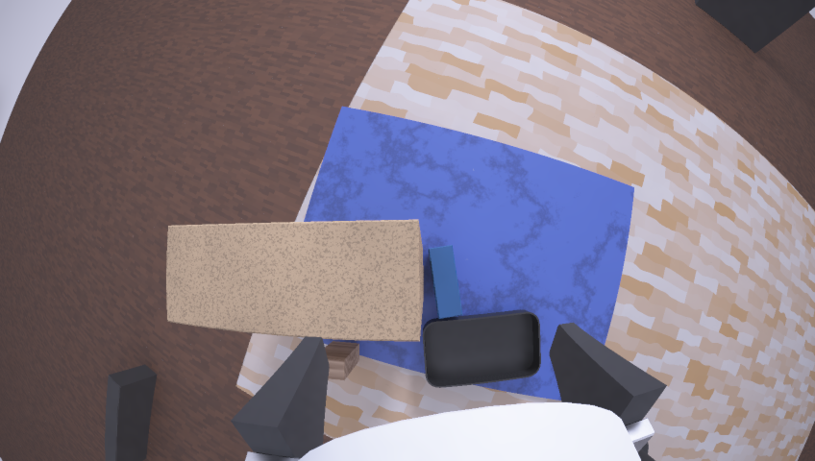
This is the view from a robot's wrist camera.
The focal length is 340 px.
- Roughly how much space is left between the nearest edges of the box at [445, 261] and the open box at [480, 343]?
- 0.6 centimeters
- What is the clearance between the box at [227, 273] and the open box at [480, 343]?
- 2.4 centimeters
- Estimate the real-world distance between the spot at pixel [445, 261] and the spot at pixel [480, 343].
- 10.5 centimeters
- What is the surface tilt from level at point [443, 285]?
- 0 degrees
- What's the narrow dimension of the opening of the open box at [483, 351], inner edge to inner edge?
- 6.7 centimeters
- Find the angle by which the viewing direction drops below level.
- 83 degrees
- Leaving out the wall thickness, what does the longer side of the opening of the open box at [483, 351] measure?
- 11.8 centimeters
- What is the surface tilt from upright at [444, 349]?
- 90 degrees
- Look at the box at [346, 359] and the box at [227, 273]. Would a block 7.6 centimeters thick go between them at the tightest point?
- nope
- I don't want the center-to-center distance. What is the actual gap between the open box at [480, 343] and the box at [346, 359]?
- 6.9 centimeters
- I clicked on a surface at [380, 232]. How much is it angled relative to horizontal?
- 0 degrees
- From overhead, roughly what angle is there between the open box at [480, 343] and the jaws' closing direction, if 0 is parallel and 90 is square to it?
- 2 degrees
